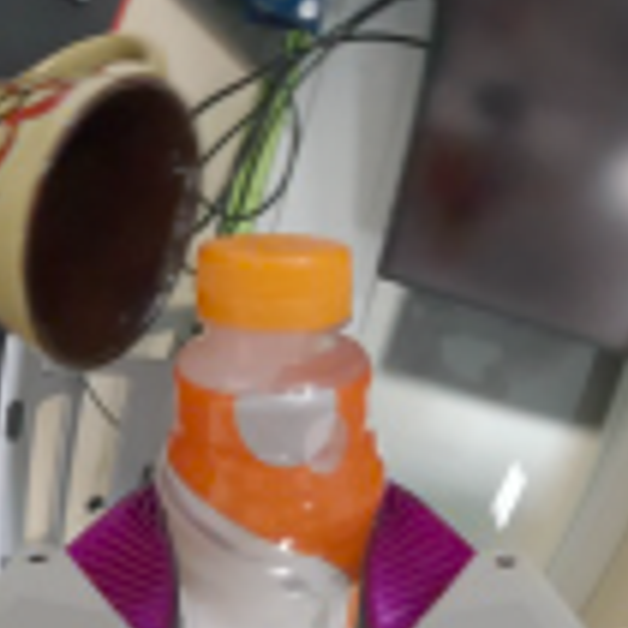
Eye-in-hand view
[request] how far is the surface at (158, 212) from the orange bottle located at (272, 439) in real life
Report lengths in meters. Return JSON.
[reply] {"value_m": 0.108}
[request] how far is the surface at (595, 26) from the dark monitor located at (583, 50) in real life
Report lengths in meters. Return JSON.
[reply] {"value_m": 0.021}
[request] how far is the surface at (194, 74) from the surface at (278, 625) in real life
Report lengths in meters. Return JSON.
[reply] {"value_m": 0.342}
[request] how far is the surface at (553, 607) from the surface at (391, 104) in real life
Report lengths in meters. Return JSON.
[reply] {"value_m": 0.428}
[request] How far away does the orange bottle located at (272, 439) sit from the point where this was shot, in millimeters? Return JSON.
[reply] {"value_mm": 102}
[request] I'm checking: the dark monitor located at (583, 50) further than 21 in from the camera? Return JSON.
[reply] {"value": false}
